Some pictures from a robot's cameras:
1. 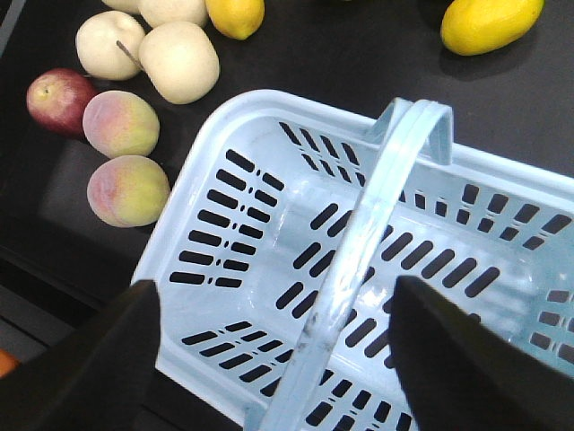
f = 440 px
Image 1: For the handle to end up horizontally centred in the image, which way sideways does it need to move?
Left

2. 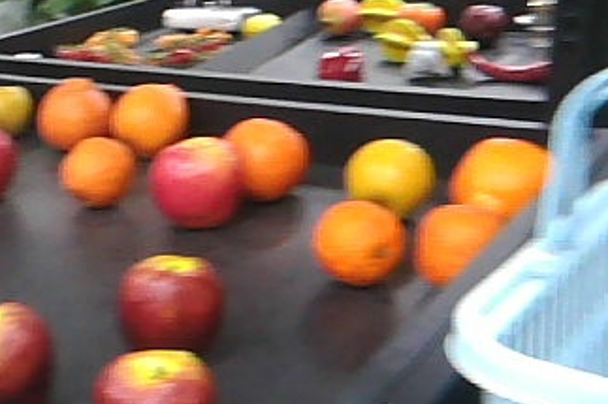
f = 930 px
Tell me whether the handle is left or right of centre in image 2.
Right

